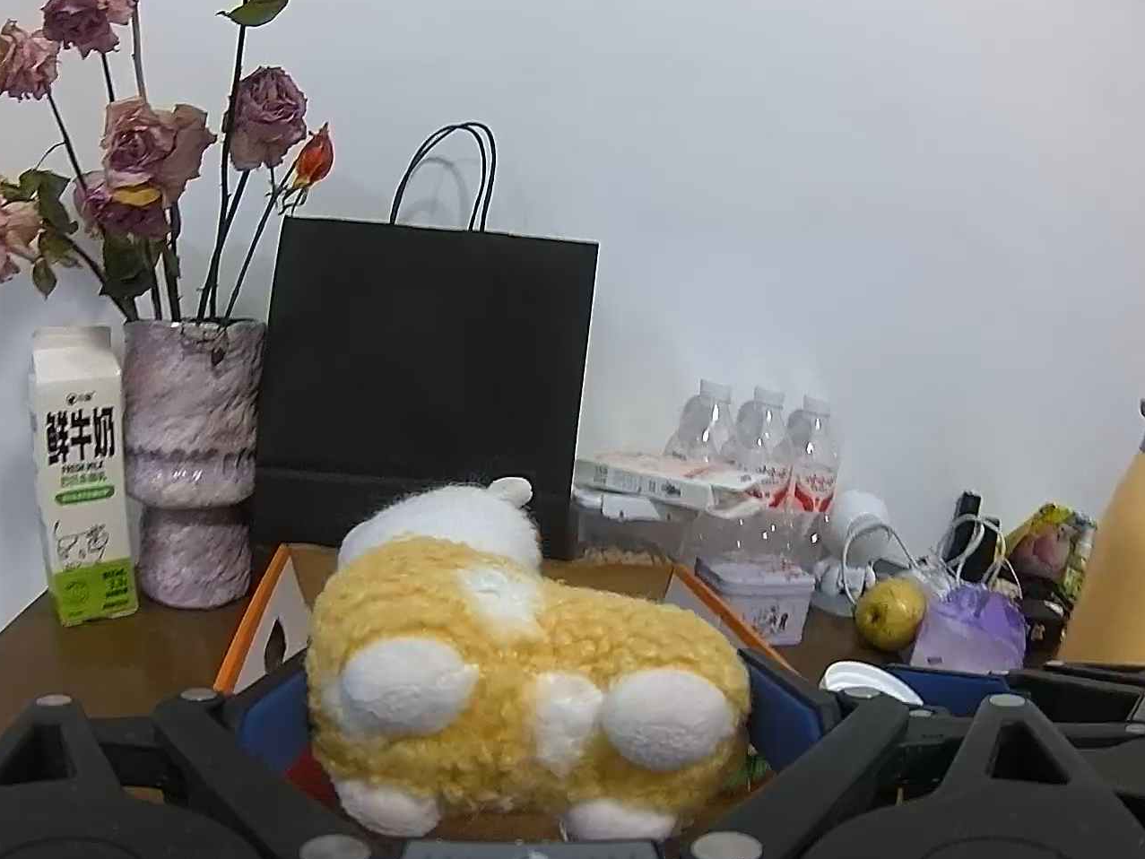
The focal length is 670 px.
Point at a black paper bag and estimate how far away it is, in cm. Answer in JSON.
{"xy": [424, 354], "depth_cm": 50.4}
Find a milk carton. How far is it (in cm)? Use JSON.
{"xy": [75, 386], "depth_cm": 41.3}
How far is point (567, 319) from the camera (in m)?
0.50
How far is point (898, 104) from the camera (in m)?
0.61
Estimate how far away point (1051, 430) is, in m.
0.76
